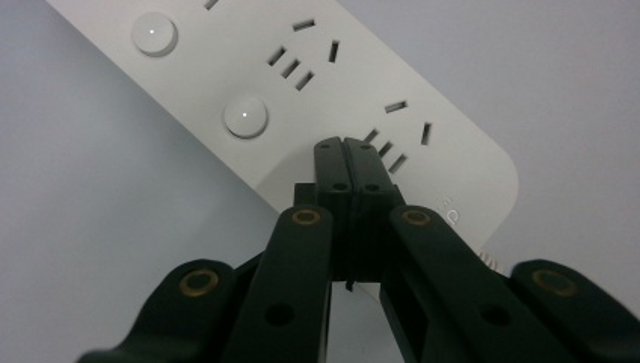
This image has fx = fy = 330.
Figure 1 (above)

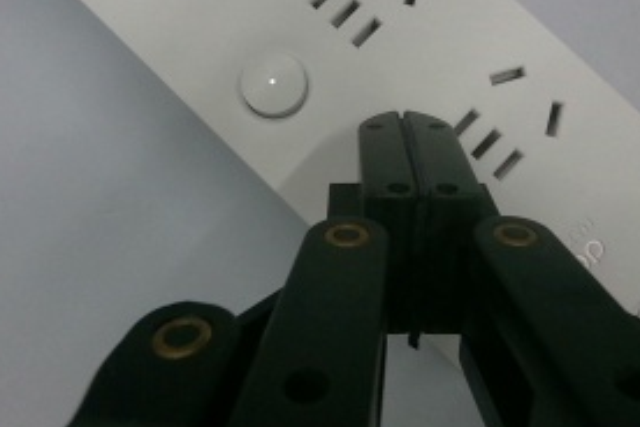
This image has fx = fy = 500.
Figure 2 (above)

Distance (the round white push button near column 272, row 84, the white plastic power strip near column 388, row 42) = 27 mm.
